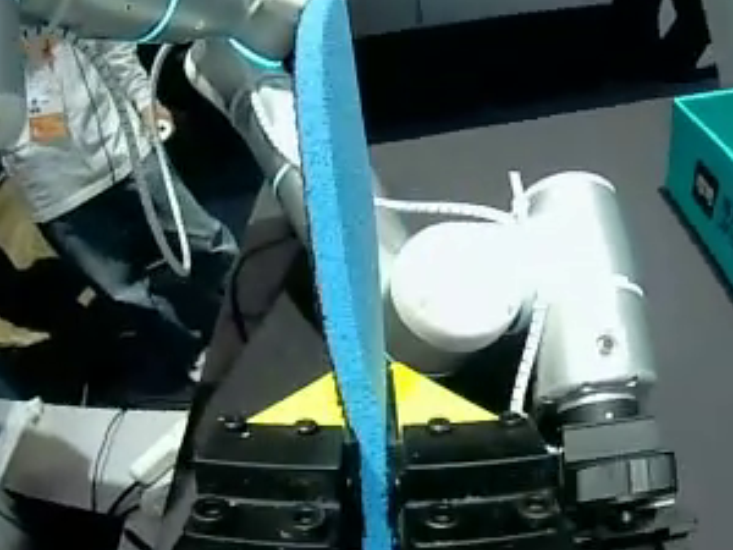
Q: The point at <294, 311> is less than 0.8m from camera, true? True or false?
A: true
Q: please estimate depth for the point at <172, 397>
Answer in a sentence.
A: The point at <172, 397> is at a depth of 1.52m.
Q: What's the camera depth reading for the point at <213, 282>? Answer in a sentence.
A: The point at <213, 282> sits 1.46m from the camera.
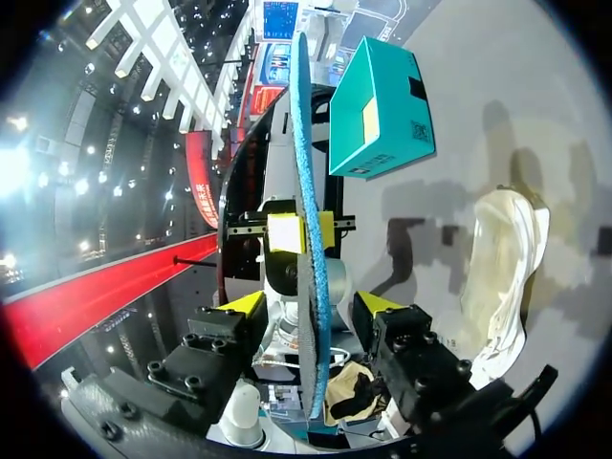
Q: The point at <336, 146> is less than 2m from camera, true? True or false?
A: true
Q: please estimate depth for the point at <224, 163>
Answer in a sentence.
A: The point at <224, 163> is at a depth of 6.02m.
Q: What's the camera depth reading for the point at <179, 273>? Answer in a sentence.
A: The point at <179, 273> sits 5.75m from the camera.
